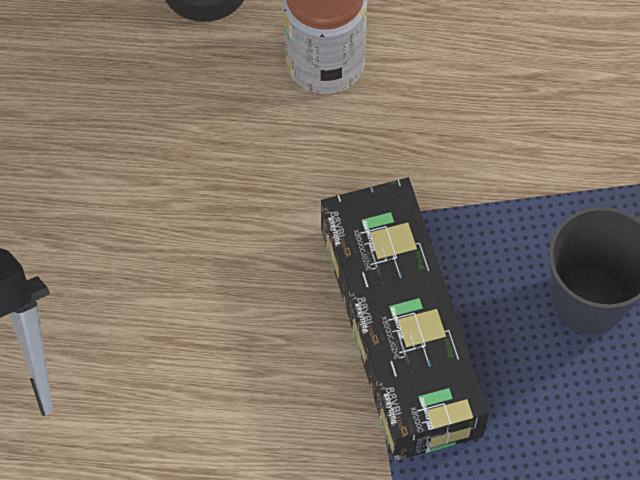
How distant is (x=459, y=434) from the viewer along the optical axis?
1.41 metres

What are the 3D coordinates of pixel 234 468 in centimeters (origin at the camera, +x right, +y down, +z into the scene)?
(-6.9, 18.4, 142.8)

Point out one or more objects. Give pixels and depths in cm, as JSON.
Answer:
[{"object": "box", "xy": [403, 319], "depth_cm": 141.3}]

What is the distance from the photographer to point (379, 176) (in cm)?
153.6

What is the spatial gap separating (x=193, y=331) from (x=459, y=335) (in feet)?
0.75

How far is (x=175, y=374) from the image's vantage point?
1462mm

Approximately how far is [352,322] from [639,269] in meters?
0.24

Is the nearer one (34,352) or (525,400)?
(34,352)

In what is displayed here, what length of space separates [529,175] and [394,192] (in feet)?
0.47

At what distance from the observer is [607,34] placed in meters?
1.59

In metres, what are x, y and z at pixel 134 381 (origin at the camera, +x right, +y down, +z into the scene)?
(-0.153, 0.117, 1.459)

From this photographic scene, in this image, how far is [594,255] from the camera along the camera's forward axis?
4.835ft

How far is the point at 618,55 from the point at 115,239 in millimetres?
477

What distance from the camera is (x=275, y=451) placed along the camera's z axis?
56.45 inches

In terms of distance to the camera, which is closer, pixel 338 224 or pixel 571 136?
pixel 338 224

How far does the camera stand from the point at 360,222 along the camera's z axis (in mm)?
1448

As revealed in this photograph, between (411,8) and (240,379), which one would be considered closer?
(240,379)

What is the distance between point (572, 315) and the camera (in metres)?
1.43
